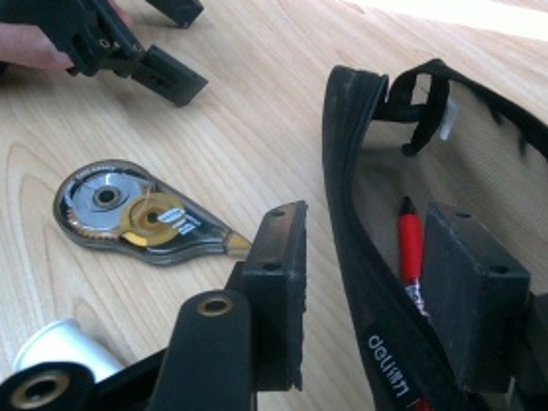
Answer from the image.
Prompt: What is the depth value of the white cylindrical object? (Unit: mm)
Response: From where the picture was taken, the white cylindrical object is about 160 millimeters away.

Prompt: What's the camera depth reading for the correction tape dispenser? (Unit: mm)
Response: The correction tape dispenser is at a depth of 209 millimeters.

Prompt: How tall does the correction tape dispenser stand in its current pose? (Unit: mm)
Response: The correction tape dispenser rises 17 millimeters from the table.

